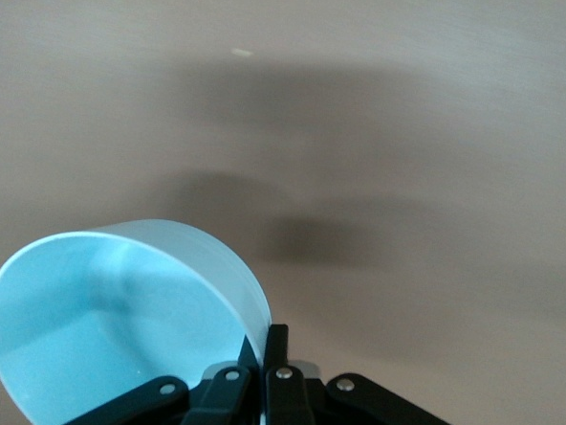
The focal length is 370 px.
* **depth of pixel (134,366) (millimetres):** 189
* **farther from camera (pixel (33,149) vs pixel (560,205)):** pixel (33,149)
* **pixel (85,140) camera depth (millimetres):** 268
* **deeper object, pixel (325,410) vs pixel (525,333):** pixel (525,333)
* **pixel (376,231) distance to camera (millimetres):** 231
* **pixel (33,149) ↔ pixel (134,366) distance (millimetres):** 193
